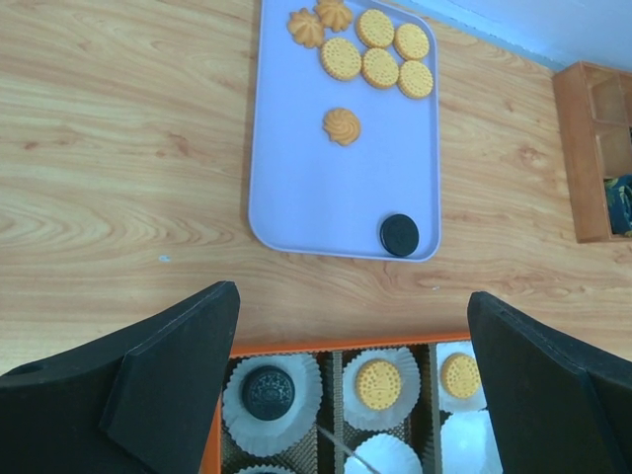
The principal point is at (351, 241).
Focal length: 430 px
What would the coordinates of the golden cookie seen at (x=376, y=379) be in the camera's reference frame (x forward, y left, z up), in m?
(0.424, -0.025, -0.138)
